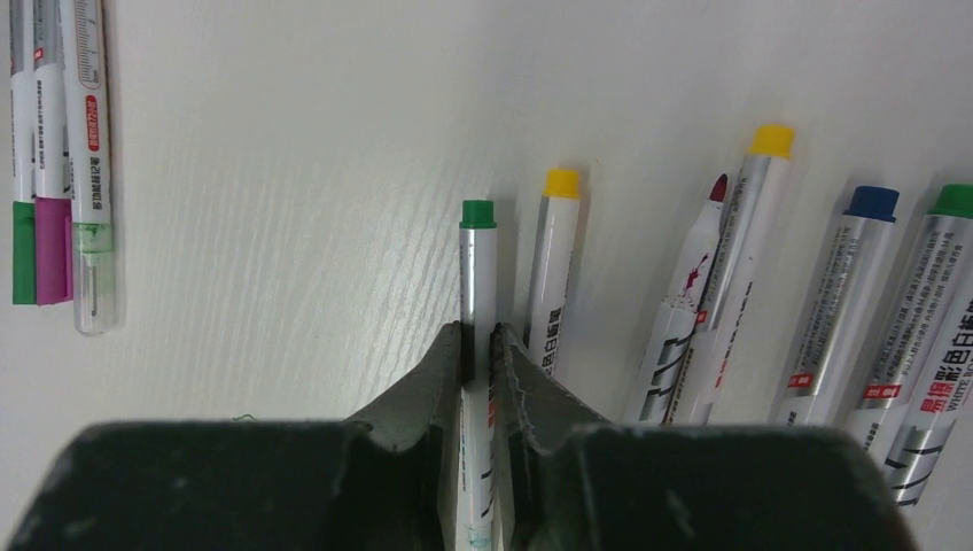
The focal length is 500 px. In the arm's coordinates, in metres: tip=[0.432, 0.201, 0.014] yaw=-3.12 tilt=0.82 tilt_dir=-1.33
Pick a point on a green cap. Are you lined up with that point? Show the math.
Green cap: at (954, 203)
Where the gripper would land if lowered straight down: (478, 333)
Error right in the image ≈ 0.115 m
Error up in the image ≈ 0.037 m
Image right, in the arm's axes = (cos(yaw), sin(yaw)) = (cos(-3.12), sin(-3.12)) = (-1.000, -0.022)
Image up, in the arm's axes = (-sin(yaw), cos(yaw)) = (0.022, -1.000)
Move = error right · image right + error up · image up = 0.115 · (-1.000, -0.022) + 0.037 · (0.022, -1.000) = (-0.114, -0.040) m
Goal = tip + move = (0.432, 0.201) + (-0.114, -0.040) = (0.318, 0.161) m
Length of the move = √((-0.114)² + (-0.040)²) = 0.121 m
Lined up (within 0.02 m)? 0.121 ≥ 0.02, so no
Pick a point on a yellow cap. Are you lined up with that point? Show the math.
Yellow cap: at (775, 134)
Where the gripper would land if lowered straight down: (478, 333)
Error right in the image ≈ 0.077 m
Error up in the image ≈ 0.054 m
Image right, in the arm's axes = (cos(yaw), sin(yaw)) = (cos(-3.12), sin(-3.12)) = (-1.000, -0.022)
Image up, in the arm's axes = (-sin(yaw), cos(yaw)) = (0.022, -1.000)
Move = error right · image right + error up · image up = 0.077 · (-1.000, -0.022) + 0.054 · (0.022, -1.000) = (-0.076, -0.056) m
Goal = tip + move = (0.432, 0.201) + (-0.076, -0.056) = (0.356, 0.145) m
Length of the move = √((-0.076)² + (-0.056)²) = 0.094 m
Lined up (within 0.02 m)? 0.094 ≥ 0.02, so no
